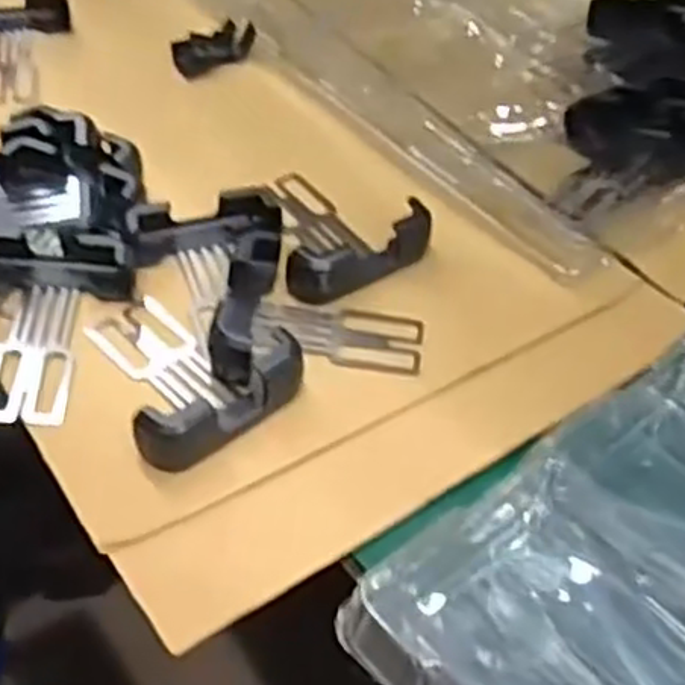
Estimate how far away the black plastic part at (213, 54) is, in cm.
70.4
